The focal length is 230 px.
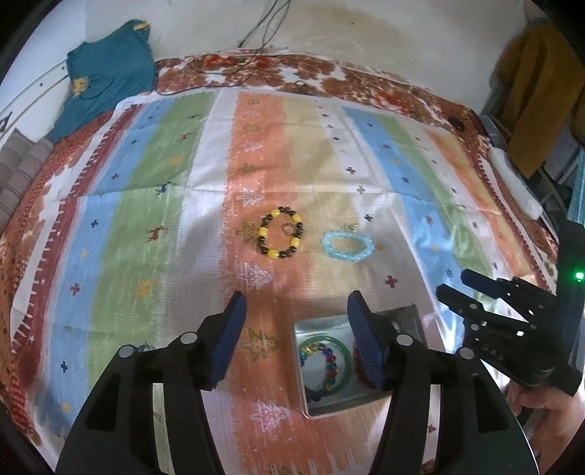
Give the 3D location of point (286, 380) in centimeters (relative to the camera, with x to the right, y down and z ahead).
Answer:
(-1.0, 15.1, 21.0)

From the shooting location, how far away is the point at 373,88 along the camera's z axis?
70.0 centimetres

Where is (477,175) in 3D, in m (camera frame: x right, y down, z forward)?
(0.670, -0.243, 0.603)

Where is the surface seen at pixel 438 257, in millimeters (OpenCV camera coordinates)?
(257, 30, 347)

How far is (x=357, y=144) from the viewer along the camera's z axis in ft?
1.560

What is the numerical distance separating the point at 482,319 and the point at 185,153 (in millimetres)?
481

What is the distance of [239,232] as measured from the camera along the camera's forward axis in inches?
11.90

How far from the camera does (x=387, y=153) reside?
0.488m

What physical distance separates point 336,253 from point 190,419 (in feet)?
0.936

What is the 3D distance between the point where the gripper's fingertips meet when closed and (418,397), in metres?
0.092

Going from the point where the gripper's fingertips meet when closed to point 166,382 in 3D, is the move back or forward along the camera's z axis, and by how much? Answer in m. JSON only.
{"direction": "back", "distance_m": 0.076}

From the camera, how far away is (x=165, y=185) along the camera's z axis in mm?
313

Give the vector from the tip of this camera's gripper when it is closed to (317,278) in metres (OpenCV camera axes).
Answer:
(0.027, 0.013, 0.158)

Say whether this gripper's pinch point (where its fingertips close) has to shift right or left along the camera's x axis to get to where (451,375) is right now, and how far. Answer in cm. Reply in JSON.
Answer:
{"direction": "right", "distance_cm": 5.4}

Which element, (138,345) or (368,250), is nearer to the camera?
(138,345)

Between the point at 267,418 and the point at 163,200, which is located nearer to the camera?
the point at 267,418

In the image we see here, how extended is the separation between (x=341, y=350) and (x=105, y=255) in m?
0.341

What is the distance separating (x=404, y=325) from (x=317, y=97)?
67.7 centimetres

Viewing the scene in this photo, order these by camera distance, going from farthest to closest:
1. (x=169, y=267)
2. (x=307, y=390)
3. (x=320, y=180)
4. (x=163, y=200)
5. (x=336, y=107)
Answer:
(x=336, y=107) → (x=320, y=180) → (x=163, y=200) → (x=169, y=267) → (x=307, y=390)

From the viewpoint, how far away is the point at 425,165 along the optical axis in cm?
51.3

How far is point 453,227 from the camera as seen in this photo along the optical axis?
0.397m

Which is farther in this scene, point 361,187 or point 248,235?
point 361,187

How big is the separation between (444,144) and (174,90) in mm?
948

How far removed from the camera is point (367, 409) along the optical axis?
196 millimetres

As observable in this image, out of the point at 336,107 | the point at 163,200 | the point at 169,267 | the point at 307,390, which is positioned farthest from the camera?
the point at 336,107

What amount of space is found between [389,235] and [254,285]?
0.743 ft

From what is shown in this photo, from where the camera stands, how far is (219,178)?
1.133ft
